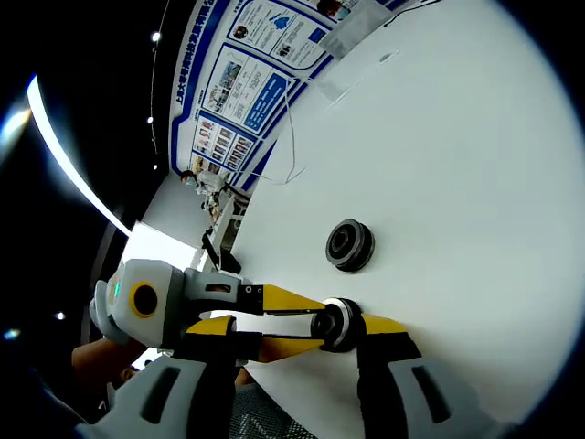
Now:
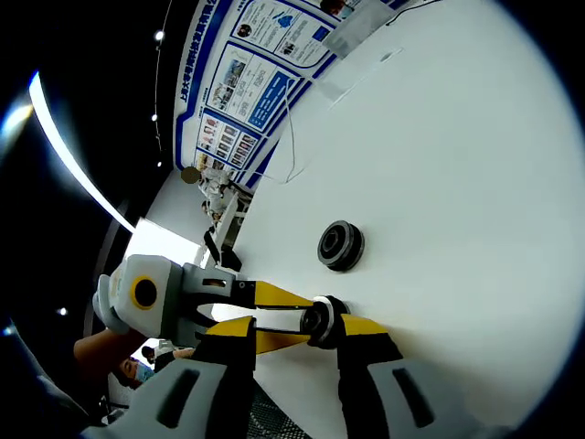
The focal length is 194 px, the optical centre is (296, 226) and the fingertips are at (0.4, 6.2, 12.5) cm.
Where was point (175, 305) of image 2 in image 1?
[176, 313]
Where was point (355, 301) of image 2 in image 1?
[368, 302]
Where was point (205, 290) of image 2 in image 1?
[208, 296]
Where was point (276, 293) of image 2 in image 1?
[285, 296]
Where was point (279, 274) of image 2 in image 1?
[282, 276]
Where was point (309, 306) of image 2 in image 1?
[321, 309]
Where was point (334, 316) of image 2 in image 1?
[349, 318]
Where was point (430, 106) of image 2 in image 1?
[433, 105]
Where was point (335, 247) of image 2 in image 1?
[344, 247]
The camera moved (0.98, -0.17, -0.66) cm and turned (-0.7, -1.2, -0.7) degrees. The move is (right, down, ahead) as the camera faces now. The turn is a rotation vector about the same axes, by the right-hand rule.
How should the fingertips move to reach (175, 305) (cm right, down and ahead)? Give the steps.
Same point in image 1: (176, 313)
Lens distortion: too large to triangulate
Depth ≈ 13.5 cm
Right of the camera ≈ -10.6 cm
Down from the camera ≈ 6.9 cm
Offset = (right, down, depth) - fingertips = (-10.6, 6.9, 13.5) - (0.4, 6.2, 12.5) = (-11.0, 0.7, 1.0) cm
Is that point where the fingertips would close? no
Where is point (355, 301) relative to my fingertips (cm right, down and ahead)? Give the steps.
Same point in image 1: (368, 302)
Lens distortion: too large to triangulate
Depth ≈ 13.8 cm
Right of the camera ≈ 4.6 cm
Down from the camera ≈ 5.8 cm
Offset = (right, down, depth) - fingertips = (4.6, 5.8, 13.8) - (0.4, 6.2, 12.5) = (4.2, -0.4, 1.3) cm
Is that point where the fingertips would close? maybe
